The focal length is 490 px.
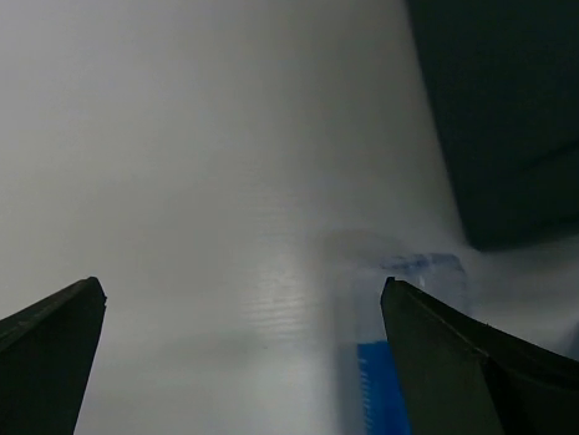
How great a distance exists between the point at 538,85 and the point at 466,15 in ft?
0.24

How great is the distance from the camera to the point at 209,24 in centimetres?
33.3

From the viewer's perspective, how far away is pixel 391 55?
0.35 m

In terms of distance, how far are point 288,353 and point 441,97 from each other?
0.19 metres

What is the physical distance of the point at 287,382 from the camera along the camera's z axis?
28.5cm

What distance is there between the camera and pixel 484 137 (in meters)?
0.28

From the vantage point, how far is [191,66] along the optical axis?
323mm

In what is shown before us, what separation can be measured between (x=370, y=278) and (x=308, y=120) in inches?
4.40

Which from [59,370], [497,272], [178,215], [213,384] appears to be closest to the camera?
[59,370]

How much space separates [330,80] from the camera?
33.9 centimetres

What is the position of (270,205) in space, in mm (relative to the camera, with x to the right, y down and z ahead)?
(-12, -8, 310)

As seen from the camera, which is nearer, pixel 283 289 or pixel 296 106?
pixel 283 289

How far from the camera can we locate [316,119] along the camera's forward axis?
1.083ft

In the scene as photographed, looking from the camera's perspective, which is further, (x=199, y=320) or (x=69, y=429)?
(x=199, y=320)

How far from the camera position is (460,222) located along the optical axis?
33.0 centimetres

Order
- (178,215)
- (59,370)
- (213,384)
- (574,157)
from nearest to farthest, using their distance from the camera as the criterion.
(59,370), (574,157), (213,384), (178,215)

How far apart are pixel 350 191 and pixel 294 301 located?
8.1 centimetres

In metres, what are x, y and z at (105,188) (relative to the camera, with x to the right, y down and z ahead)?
(-0.113, -0.017, 0.293)

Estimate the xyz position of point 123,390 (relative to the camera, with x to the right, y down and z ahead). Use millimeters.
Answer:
(-94, 98, 267)

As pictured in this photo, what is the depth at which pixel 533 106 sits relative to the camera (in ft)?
0.78

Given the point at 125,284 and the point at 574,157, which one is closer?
the point at 574,157

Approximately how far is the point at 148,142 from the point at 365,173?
0.465ft

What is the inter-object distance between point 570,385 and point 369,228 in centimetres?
24.8
